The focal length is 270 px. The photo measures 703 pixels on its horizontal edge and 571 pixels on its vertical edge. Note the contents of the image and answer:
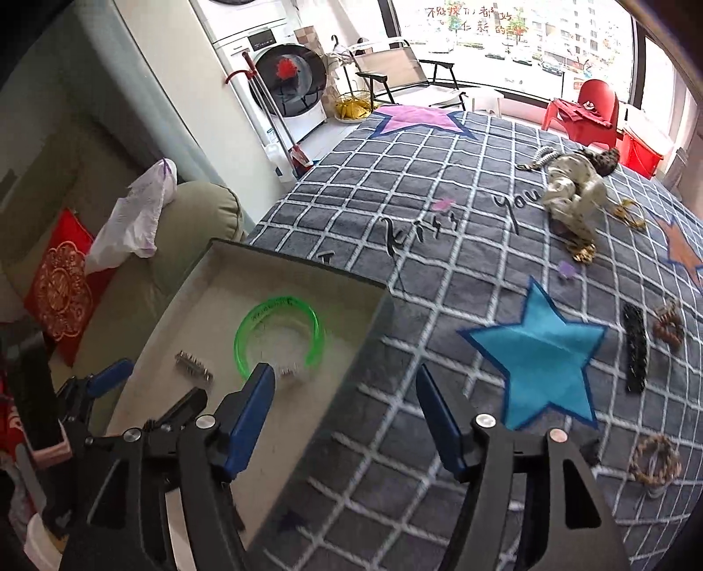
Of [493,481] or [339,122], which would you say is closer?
[493,481]

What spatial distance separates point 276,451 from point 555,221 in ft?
1.081

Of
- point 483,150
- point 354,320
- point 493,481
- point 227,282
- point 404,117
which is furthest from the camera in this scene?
point 404,117

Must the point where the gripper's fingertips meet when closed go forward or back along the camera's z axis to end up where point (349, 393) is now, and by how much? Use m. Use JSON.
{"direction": "forward", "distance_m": 0.045}

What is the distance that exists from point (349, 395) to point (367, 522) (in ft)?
0.305

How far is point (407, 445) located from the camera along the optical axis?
0.509 ft

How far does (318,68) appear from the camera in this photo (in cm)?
117.6

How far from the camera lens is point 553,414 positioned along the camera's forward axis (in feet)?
0.437

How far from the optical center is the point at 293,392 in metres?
0.191

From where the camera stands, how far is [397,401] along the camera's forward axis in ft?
0.564

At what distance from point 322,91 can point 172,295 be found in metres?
1.713

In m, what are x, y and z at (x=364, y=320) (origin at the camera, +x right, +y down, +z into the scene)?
(0.015, 0.015, 0.202)

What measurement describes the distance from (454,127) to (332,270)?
335 millimetres

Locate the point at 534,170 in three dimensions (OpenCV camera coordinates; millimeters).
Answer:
(241, -165, 250)

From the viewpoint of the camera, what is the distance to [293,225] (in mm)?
288

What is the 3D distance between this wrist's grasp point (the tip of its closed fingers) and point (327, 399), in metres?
0.064

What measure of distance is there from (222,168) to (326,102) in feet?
4.019

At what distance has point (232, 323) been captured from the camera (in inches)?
9.38

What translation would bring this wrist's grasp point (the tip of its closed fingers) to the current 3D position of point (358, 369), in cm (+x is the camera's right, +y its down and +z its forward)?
(0.8, 0.8, 4.2)

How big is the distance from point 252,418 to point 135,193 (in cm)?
79.7

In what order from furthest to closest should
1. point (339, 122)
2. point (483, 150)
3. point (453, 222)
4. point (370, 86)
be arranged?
point (339, 122)
point (370, 86)
point (483, 150)
point (453, 222)

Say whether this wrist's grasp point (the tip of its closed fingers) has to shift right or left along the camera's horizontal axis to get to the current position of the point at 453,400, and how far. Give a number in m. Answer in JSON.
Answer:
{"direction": "right", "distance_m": 0.036}

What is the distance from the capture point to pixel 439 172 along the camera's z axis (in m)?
0.278

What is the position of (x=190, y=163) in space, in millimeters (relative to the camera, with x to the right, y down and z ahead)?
(-487, -433, 674)

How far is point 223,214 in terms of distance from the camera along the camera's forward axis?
46.5 cm

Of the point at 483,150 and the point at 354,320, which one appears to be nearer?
the point at 354,320

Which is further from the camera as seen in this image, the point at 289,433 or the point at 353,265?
the point at 353,265
